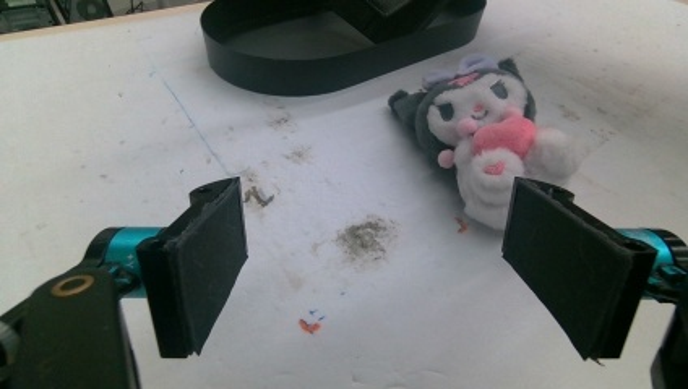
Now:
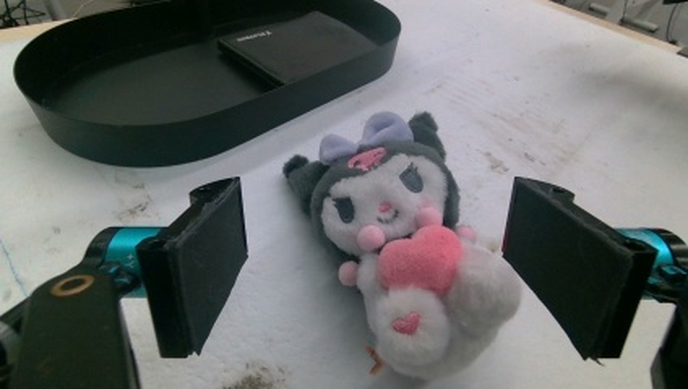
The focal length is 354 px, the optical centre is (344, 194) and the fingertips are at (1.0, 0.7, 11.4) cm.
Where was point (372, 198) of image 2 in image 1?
[468, 101]
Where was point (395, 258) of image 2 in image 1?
[486, 132]
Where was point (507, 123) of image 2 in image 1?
[582, 85]
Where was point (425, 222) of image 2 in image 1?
[510, 115]
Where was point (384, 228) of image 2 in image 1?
[476, 122]
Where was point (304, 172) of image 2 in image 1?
[407, 99]
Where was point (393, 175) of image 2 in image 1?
[485, 86]
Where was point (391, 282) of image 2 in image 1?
[483, 148]
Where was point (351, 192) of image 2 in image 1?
[452, 98]
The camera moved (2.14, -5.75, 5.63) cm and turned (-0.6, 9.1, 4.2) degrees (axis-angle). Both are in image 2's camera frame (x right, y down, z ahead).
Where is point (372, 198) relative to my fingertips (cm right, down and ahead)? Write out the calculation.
Same point in image 1: (468, 101)
Lens distortion: small
Without the rotation = (468, 101) rotated by (0.6, -9.1, -4.2) degrees = (401, 94)
Shift in y = 94 - 198 = -104 px
Pixels from centre = 94 - 194 = -100 px
Depth = (focal length × move down - pixels from centre × move ahead) / shift = (354 × (-5.75) - (-100) × 5.63) / (-104) = (-2035.5 - (-563)) / (-104) = -1472.5 / (-104) = 14.2 cm
Right of the camera = (x - centre x) × depth / focal length = (372 - 344) × 14.2 / 354 = 1.1 cm
Down from the camera = (y - centre y) × depth / focal length = (198 - 194) × 14.2 / 354 = 0.2 cm
From the fingertips = (right, down, depth) - fingertips = (1.1, 0.2, 14.2) - (1.0, 0.7, 11.4) = (0.1, -0.5, 2.8) cm
Between the fingers? no
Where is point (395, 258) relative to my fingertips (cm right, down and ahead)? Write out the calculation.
Same point in image 1: (486, 132)
Lens distortion: small
Without the rotation = (486, 132) rotated by (0.6, -9.1, -4.2) degrees = (420, 123)
Shift in y = 123 - 258 = -135 px
Pixels from centre = 123 - 194 = -71 px
Depth = (focal length × move down - pixels from centre × move ahead) / shift = (354 × (-5.75) - (-71) × 5.63) / (-135) = (-2035.5 - (-399.73)) / (-135) = -1635.77 / (-135) = 12.1 cm
Right of the camera = (x - centre x) × depth / focal length = (395 - 344) × 12.1 / 354 = 1.7 cm
Down from the camera = (y - centre y) × depth / focal length = (258 - 194) × 12.1 / 354 = 2.2 cm
From the fingertips = (right, down, depth) - fingertips = (1.7, 2.2, 12.1) - (1.0, 0.7, 11.4) = (0.7, 1.5, 0.7) cm
Between the fingers? maybe
